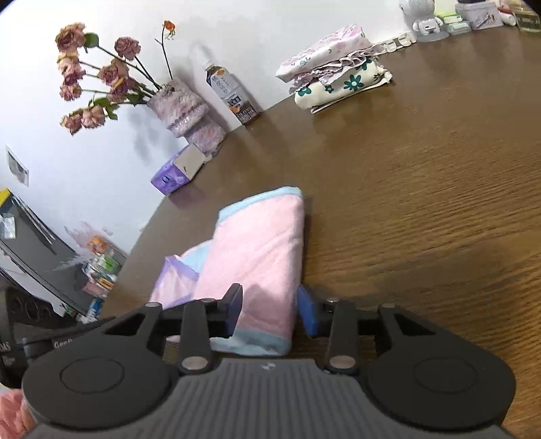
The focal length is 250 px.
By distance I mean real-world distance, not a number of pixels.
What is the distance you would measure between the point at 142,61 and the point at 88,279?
221.0 cm

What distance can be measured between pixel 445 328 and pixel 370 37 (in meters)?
0.637

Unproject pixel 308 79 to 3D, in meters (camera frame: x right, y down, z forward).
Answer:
(0.064, -0.251, 0.368)

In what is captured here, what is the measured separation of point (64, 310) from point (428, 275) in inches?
154.42

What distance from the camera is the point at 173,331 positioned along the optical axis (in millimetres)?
89

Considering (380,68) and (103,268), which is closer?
(380,68)

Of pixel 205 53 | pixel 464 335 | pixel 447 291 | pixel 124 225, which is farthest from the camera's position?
pixel 124 225

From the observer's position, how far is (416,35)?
37.9 cm

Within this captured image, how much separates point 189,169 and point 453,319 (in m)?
0.630

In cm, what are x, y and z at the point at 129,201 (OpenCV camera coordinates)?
(-75.1, -14.6, 119.4)

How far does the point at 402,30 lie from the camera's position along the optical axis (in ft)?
1.323

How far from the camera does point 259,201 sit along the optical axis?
243mm

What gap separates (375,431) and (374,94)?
412 millimetres

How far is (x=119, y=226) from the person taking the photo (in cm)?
143.7

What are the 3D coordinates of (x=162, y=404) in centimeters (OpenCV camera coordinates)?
(-2.3, 3.8, 4.1)

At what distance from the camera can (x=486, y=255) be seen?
11.1 cm

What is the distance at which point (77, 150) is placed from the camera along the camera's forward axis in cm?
97.9

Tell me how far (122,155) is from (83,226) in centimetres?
110.7

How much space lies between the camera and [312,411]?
4.0 cm

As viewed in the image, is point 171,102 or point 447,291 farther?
point 171,102

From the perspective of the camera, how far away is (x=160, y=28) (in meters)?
0.511

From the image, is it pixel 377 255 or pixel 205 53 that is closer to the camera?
pixel 377 255

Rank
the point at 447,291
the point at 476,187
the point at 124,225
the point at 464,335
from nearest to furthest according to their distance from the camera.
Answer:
the point at 464,335
the point at 447,291
the point at 476,187
the point at 124,225
